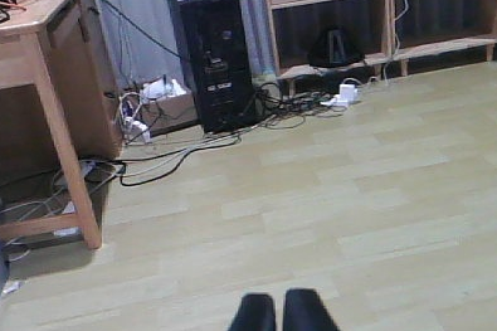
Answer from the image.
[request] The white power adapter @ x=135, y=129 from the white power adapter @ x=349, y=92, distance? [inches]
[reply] 39.8 inches.
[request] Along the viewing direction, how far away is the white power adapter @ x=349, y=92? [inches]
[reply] 115.9 inches.
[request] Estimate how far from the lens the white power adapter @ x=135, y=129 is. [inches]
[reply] 111.6 inches.
